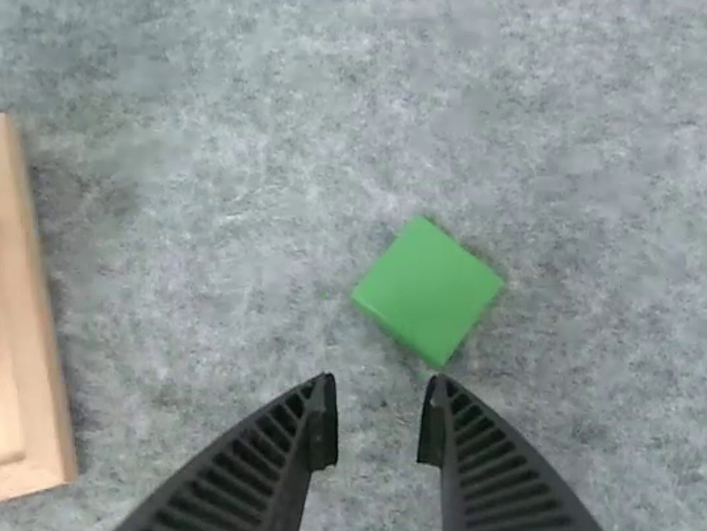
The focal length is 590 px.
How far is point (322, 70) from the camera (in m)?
0.212
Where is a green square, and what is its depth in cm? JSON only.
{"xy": [425, 289], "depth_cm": 18.7}
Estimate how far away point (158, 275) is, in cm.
19.5
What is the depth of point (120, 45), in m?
0.212
